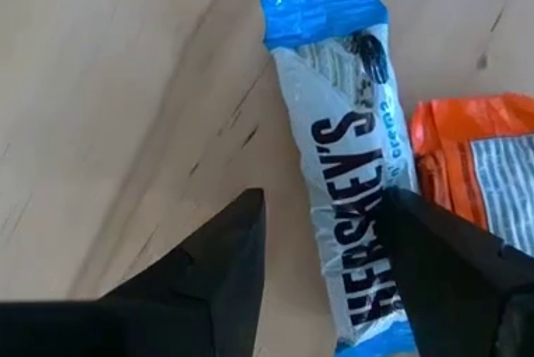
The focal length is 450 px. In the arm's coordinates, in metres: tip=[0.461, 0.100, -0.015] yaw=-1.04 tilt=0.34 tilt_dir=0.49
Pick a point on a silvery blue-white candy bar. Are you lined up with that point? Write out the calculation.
Silvery blue-white candy bar: at (345, 178)
Where the gripper would land: (334, 205)
Offset right in the image: about 0.001 m
Offset up in the image: about 0.008 m
Image right, in the arm's axes = (cos(yaw), sin(yaw)) = (cos(-1.04), sin(-1.04)) = (0.506, -0.862)
Image up, in the arm's axes = (-sin(yaw), cos(yaw)) = (0.862, 0.506)
Move = offset right * image right + offset up * image up = 0.001 * (0.506, -0.862) + 0.008 * (0.862, 0.506) = (0.007, 0.003) m
Target = tip + move = (0.461, 0.100) + (0.007, 0.003) = (0.468, 0.103) m
Length of the move = sqrt(0.007^2 + 0.003^2) = 0.008 m
Lined up (within 0.02 m)? 0.008 < 0.02, so yes
